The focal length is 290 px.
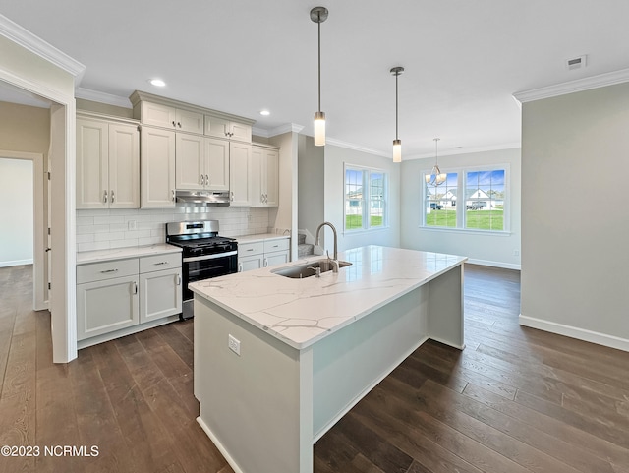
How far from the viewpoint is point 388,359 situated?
2.49 m

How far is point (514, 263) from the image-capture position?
20.1ft

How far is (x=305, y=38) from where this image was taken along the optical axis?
222cm

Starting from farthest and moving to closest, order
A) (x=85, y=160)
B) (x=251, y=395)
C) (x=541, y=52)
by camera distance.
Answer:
(x=85, y=160) > (x=541, y=52) > (x=251, y=395)

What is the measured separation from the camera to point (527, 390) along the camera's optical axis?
2.23 m

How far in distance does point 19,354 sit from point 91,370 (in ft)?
2.98

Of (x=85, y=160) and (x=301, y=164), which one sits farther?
(x=301, y=164)

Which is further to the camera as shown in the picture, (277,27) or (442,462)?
(277,27)

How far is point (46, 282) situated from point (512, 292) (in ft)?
22.2

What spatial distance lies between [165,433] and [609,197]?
4290 millimetres

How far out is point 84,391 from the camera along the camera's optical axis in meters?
2.23

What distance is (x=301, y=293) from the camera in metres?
1.75

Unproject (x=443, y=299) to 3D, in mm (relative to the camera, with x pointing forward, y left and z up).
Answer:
(2998, -1322, -643)

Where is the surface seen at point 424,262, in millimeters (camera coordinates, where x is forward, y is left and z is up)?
(2604, -973, -227)

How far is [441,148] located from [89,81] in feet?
20.4

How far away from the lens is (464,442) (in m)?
1.75

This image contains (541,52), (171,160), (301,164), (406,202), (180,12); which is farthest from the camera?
(406,202)

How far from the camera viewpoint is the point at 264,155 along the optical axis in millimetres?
4629

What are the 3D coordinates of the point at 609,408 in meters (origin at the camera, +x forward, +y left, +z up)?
(2.03, -2.04, -1.19)

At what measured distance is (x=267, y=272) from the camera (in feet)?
7.31

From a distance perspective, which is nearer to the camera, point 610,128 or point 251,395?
point 251,395

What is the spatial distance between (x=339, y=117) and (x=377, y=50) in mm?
1811

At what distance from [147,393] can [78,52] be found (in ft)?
9.16
